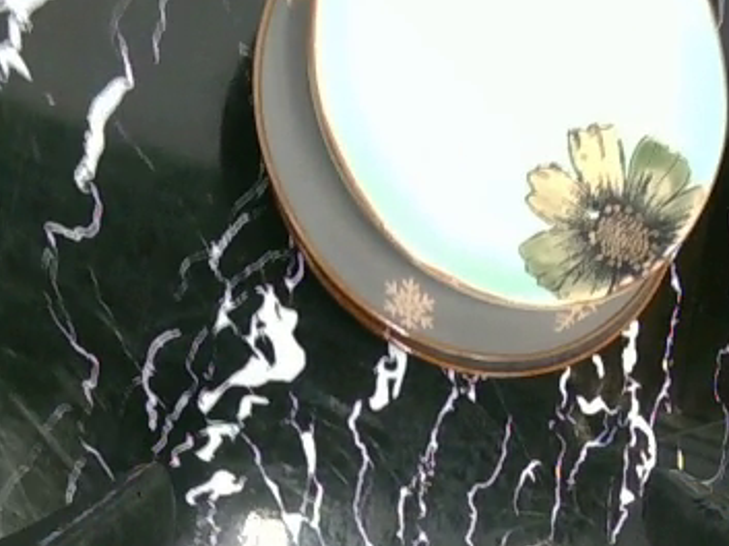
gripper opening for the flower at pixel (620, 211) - 6.4 centimetres.
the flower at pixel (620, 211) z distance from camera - 36.5 centimetres.
